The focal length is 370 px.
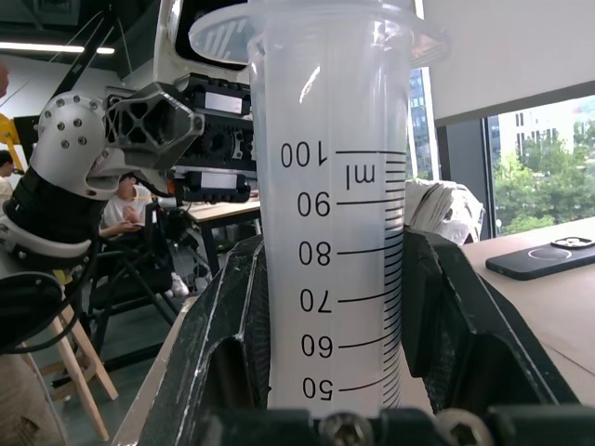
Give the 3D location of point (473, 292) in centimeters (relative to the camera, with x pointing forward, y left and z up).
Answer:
(6.4, -3.2, -1.2)

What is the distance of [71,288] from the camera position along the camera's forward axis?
28.5cm

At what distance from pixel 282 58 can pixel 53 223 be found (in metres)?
0.250

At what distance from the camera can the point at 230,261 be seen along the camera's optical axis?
0.253ft

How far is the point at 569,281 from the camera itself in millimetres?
433

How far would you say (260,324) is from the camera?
2.90 inches

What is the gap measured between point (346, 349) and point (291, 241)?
0.027 m

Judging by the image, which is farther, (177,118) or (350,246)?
(177,118)

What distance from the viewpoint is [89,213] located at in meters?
0.266

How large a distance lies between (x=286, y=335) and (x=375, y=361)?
2.1 cm

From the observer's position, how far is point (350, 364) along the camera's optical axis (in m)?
0.080

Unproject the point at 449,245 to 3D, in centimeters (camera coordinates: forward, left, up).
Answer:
(7.8, -3.3, -0.5)

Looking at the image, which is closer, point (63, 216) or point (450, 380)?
point (450, 380)

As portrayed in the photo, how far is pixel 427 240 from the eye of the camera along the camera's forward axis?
8.0 centimetres

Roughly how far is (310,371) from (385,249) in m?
0.032

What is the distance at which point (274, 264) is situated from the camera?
0.261ft

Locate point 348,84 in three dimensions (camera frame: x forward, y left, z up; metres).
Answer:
(0.069, -0.011, 0.026)

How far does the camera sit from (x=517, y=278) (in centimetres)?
46.6

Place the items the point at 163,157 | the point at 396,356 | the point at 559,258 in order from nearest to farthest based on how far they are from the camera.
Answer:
the point at 396,356
the point at 163,157
the point at 559,258

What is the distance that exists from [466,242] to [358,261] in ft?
2.947

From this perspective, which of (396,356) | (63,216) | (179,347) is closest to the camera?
(179,347)

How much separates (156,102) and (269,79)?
0.062 m

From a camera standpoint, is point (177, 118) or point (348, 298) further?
point (177, 118)
